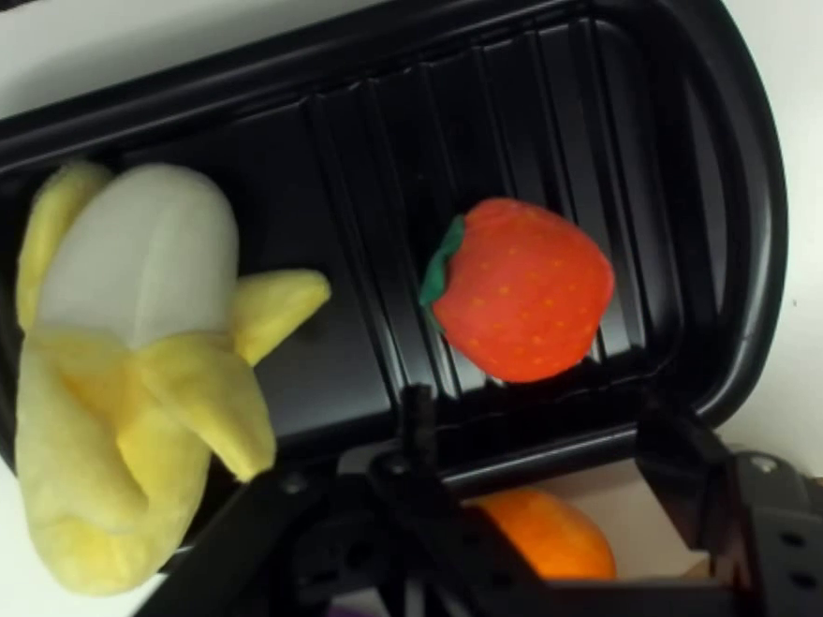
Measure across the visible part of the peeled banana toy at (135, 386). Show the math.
Physical span ≈ 12.4 cm
Endpoints: (68, 588), (205, 177)
Span in the image = √((205 - 68)² + (588 - 177)²) = 433 px
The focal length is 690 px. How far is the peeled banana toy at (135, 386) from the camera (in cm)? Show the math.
Depth = focal length × physical span / span in the image = 690 × 12.4 / 433 = 19.8 cm
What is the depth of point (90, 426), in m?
0.177
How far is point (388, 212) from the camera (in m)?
0.227
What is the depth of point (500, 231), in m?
0.191
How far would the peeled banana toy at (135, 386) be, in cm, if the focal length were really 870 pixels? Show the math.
Depth = focal length × physical span / span in the image = 870 × 12.4 / 433 = 24.9 cm
